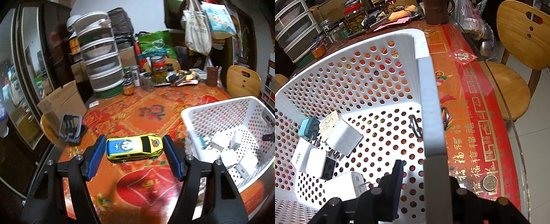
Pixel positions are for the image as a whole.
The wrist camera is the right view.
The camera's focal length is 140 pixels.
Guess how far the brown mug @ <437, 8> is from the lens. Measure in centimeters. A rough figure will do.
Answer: roughly 39 centimeters
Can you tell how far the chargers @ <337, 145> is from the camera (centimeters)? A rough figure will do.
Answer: roughly 18 centimeters
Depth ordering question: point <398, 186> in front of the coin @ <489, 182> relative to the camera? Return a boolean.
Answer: true
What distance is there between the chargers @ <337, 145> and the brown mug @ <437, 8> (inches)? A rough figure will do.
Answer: roughly 20 inches
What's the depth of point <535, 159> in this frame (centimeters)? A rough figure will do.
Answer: roughly 72 centimeters
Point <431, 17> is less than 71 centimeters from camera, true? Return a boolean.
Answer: true
